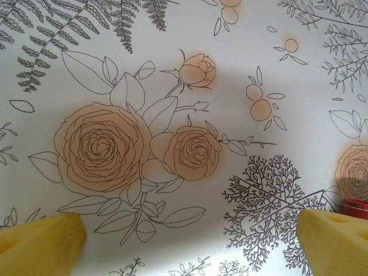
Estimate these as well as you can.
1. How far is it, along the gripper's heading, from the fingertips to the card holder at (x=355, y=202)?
25 mm
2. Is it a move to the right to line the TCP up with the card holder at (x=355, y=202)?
yes
